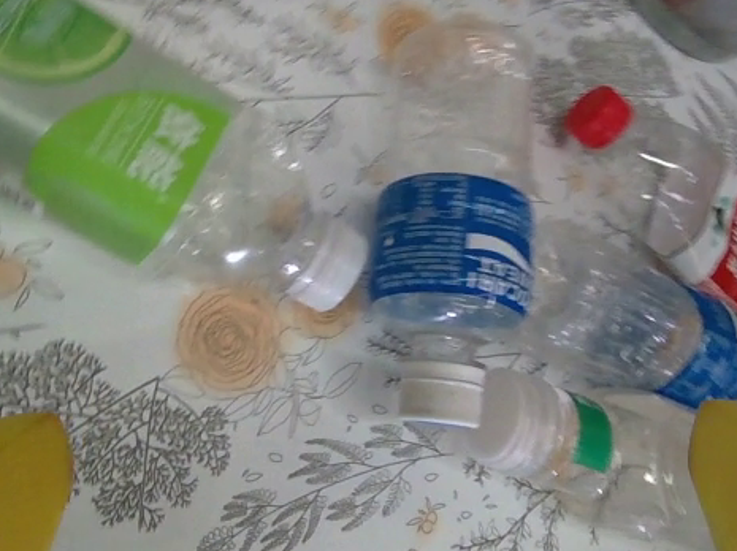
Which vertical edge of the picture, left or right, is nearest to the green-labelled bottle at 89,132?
left

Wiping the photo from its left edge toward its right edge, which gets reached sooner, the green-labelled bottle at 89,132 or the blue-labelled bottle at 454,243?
the green-labelled bottle

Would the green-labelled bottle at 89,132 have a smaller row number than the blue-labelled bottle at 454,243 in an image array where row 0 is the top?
yes

